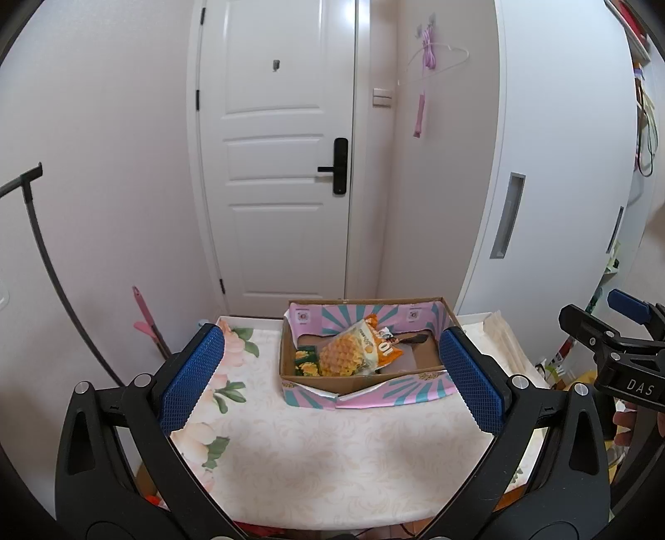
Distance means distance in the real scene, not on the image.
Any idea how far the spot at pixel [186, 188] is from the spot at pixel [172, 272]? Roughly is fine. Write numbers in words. sixteen inches
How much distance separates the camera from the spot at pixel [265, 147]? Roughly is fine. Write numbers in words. forty-three inches
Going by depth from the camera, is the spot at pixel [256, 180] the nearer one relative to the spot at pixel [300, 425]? nope
